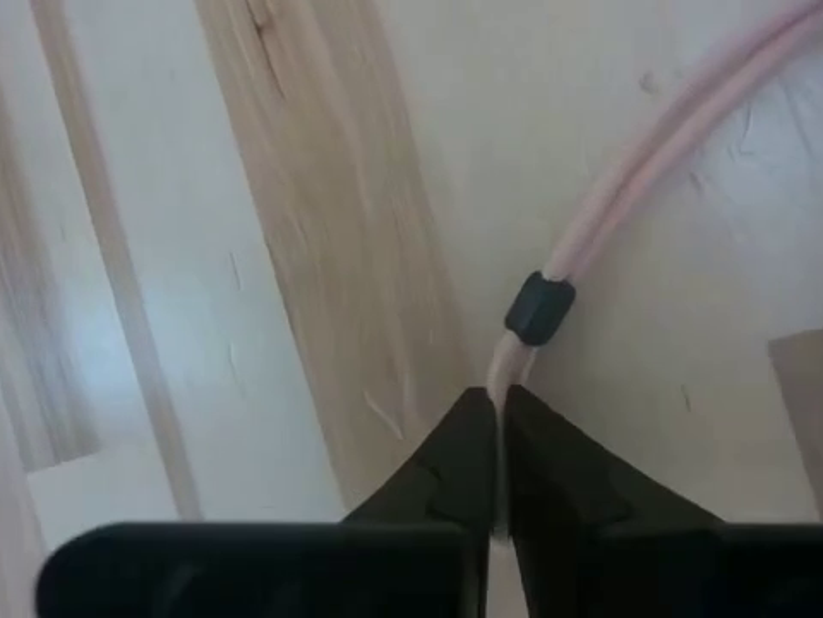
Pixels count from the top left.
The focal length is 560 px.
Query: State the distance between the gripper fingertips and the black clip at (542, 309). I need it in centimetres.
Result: Close to 2.3cm.
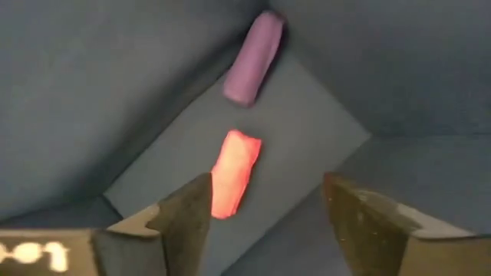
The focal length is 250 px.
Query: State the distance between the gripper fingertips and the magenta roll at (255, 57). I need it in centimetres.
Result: Close to 21.7cm.
